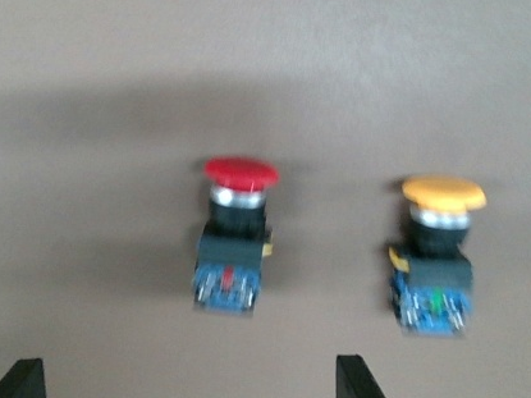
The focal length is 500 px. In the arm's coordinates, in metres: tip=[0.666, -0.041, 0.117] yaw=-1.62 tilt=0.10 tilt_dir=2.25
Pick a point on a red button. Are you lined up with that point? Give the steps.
Red button: at (233, 236)
Where the gripper would land: (213, 271)
Offset right in the picture ≈ 0.010 m
Offset up in the picture ≈ 0.017 m
Picture right, in the arm's axes = (cos(yaw), sin(yaw)) = (cos(-1.62), sin(-1.62)) = (-0.049, -0.999)
Picture up, in the arm's axes = (-sin(yaw), cos(yaw)) = (0.999, -0.049)
Move = offset right × picture right + offset up × picture up = 0.010 × (-0.049, -0.999) + 0.017 × (0.999, -0.049) = (0.016, -0.011) m
Goal = tip + move = (0.666, -0.041) + (0.016, -0.011) = (0.682, -0.052) m
Distance to move = √(0.016² + (-0.011)²) = 0.019 m
Lined up (within 0.02 m)? 0.019 < 0.02, so yes
